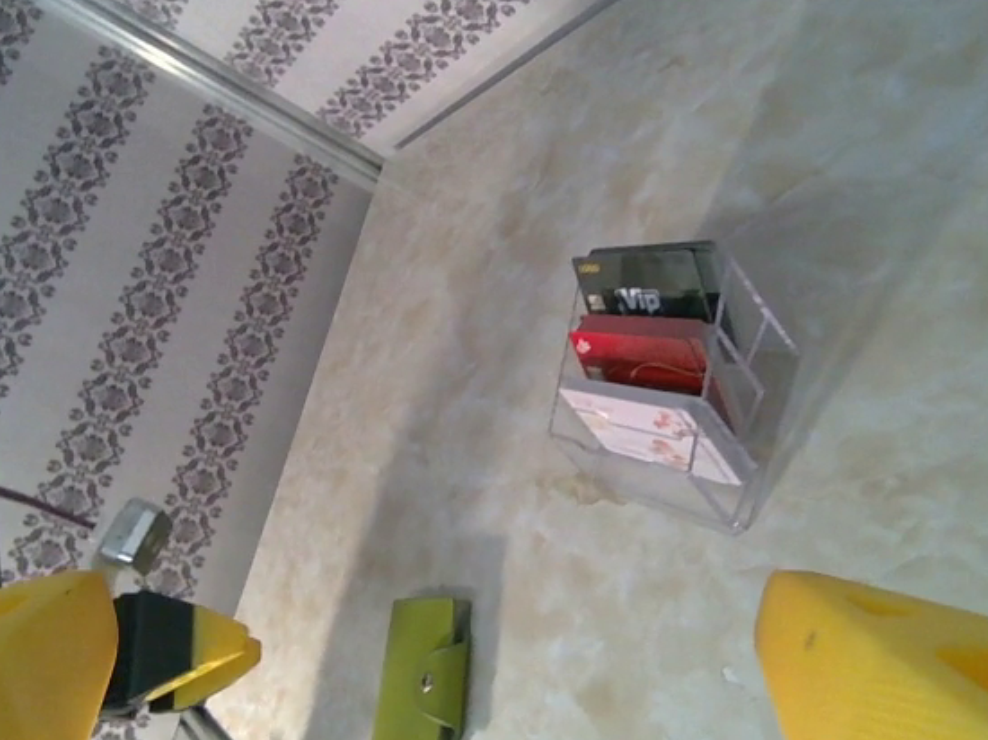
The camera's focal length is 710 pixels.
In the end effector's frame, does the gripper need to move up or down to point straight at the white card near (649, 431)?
Down.
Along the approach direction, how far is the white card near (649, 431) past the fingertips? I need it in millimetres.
About 229 mm.
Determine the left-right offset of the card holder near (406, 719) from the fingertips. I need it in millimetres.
16 mm left.
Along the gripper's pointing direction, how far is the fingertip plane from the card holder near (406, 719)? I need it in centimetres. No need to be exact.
About 23 cm.
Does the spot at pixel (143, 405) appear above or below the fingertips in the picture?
Above.
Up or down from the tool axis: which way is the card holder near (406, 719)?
Down.
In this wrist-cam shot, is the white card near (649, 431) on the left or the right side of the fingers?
Right.
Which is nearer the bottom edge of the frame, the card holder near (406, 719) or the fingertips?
The card holder near (406, 719).
